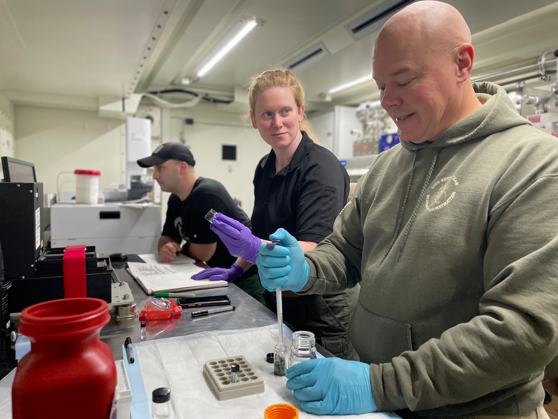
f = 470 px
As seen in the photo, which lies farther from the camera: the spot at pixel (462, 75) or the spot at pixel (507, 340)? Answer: spot at pixel (462, 75)
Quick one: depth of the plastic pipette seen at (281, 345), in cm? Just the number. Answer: 85.3
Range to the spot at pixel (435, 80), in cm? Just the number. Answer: 84.6
